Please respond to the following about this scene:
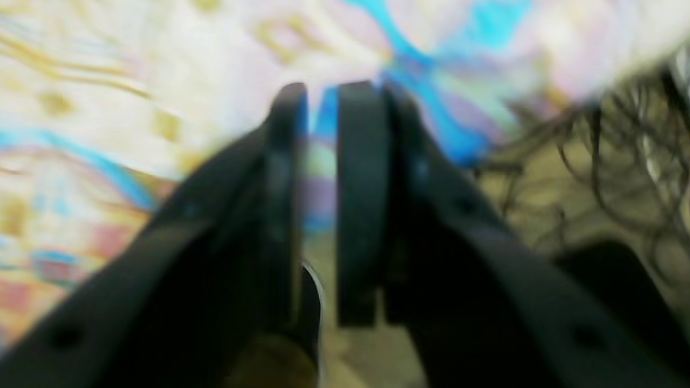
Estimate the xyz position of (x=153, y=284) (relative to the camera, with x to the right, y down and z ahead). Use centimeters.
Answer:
(-2.3, 1.1, 7.0)

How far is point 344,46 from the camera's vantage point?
13.2 cm

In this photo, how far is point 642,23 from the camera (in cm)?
12.0

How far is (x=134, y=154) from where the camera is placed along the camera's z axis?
152 mm

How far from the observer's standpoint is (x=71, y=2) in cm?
13.9

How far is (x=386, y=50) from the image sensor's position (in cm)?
13.1

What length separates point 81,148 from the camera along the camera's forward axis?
0.15 m

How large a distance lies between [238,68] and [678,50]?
0.10 meters

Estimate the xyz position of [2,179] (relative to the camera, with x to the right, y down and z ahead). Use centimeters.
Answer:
(-9.8, -0.4, 16.3)

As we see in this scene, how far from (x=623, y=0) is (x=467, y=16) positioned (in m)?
0.03

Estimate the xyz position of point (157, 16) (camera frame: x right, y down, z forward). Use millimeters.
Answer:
(-46, -44, 136)

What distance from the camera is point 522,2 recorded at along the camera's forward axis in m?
0.12

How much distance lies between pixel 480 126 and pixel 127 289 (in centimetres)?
9.2

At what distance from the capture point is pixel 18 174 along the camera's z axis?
6.35 inches

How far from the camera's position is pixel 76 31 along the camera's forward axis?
14.1cm

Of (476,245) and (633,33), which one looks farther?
(633,33)

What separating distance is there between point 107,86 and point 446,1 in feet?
0.29

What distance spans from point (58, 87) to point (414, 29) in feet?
0.31

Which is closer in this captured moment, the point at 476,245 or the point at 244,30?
the point at 476,245

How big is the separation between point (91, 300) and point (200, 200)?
2.4 cm
